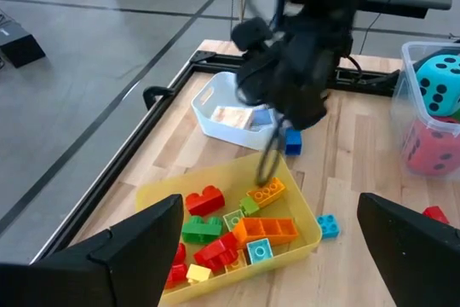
Query: Given the gripper's current pointing direction, how far ahead of the fingertips is the teal block near (x=259, y=250) in inches? Just the number.
Result: 9.2
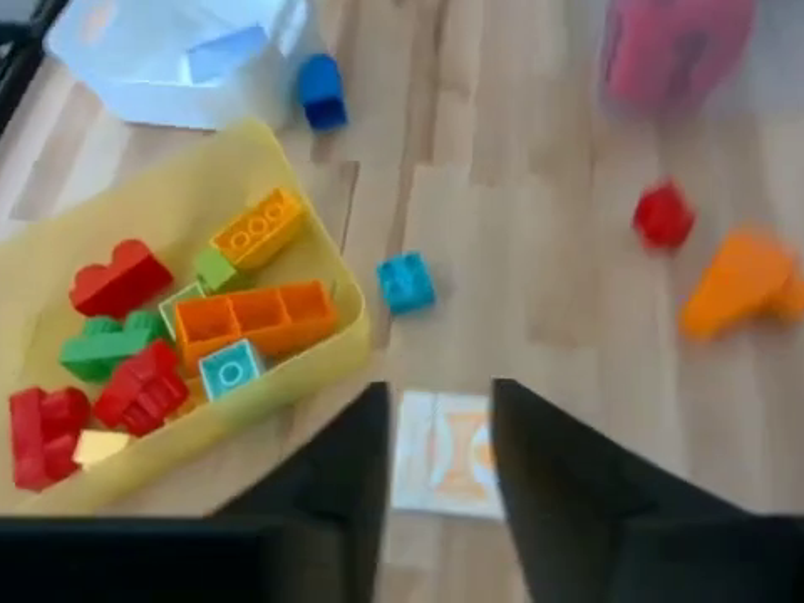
Query: Given the gripper's current pointing direction, how far ahead of the fingertips is the blue block near (x=407, y=287) in inches? Just the number.
Result: 9.6
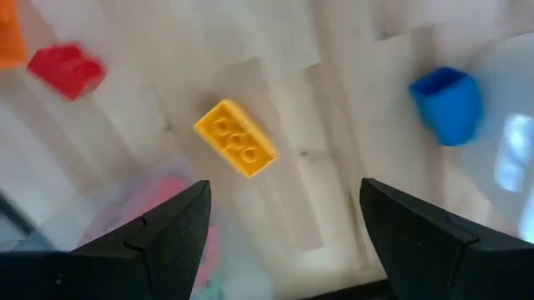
Query: Given the gripper's current pointing direction, how far ahead of the fingertips is the yellow block near (x=227, y=128) in inches? Just the number.
Result: 4.3
